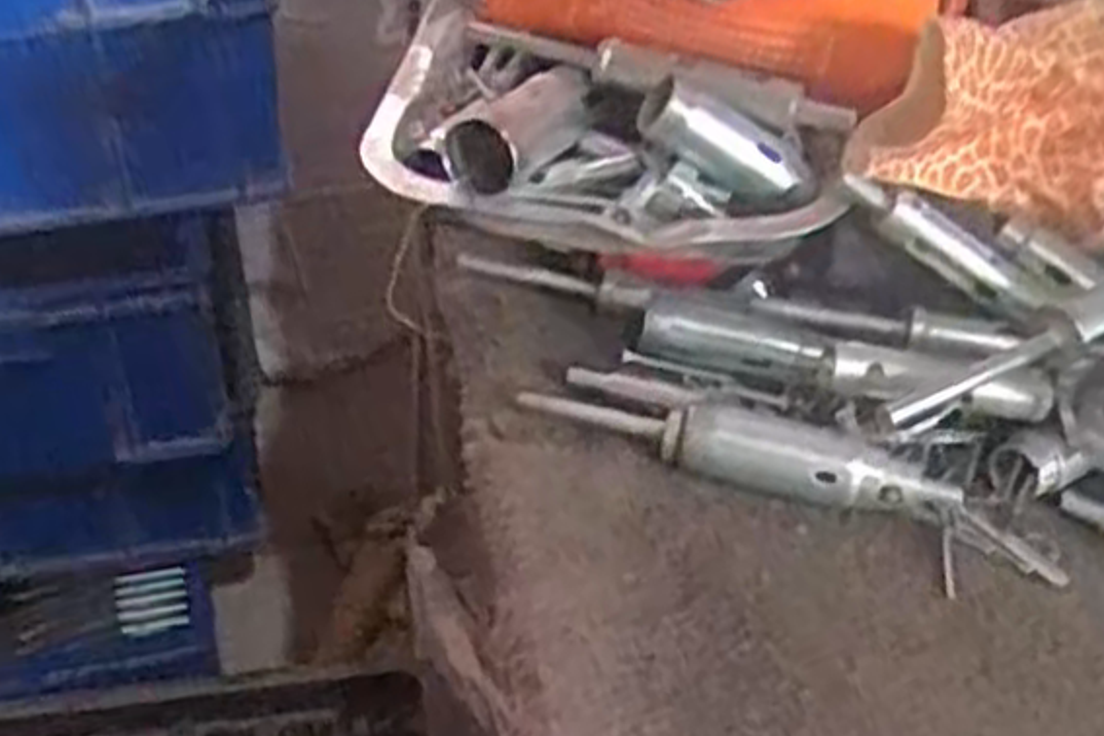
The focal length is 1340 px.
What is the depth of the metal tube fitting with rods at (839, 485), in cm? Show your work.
Opposite edges: (517, 396), (1068, 580)
Actual span ~ 20.0 cm
Span in pixels = sqrt((1068 - 517)**2 + (580 - 396)**2) = 581 px
Distance from the camera = focal length * actual span / span in pixels = 1340 * 20.0 / 581 = 46.1 cm
